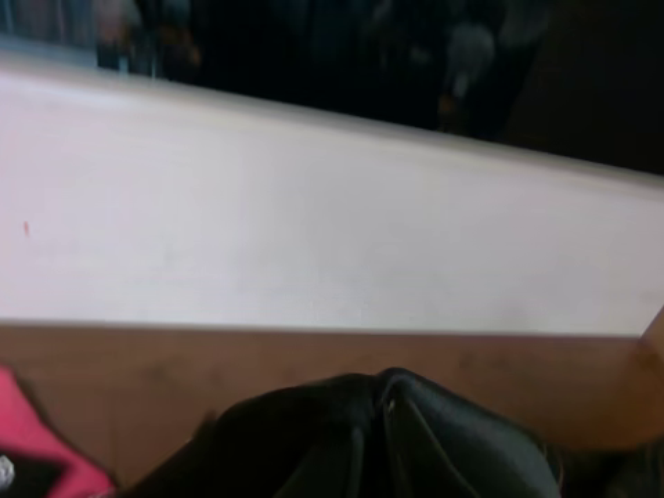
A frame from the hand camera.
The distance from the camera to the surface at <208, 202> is 66.0 cm.
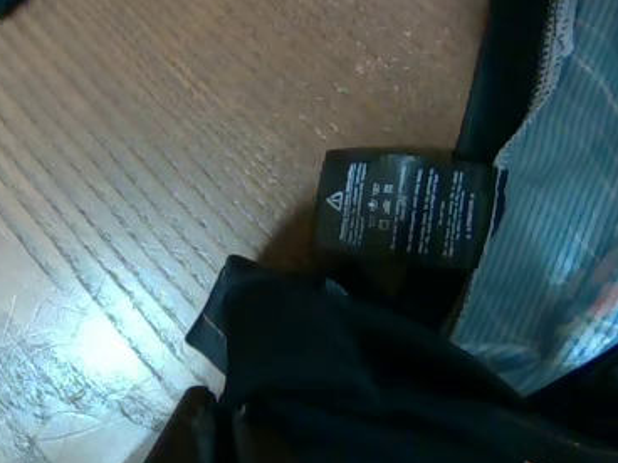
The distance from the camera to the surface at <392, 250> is 16.1 cm.
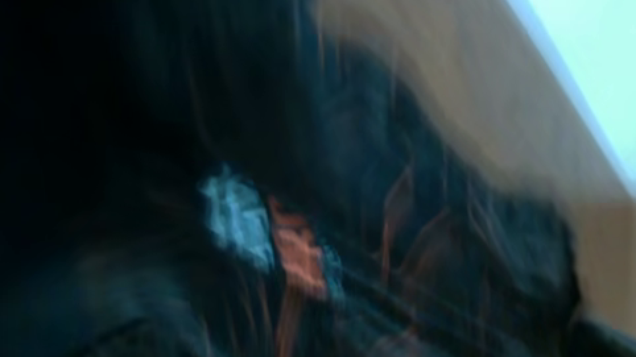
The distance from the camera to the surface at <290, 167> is 19.2 cm.
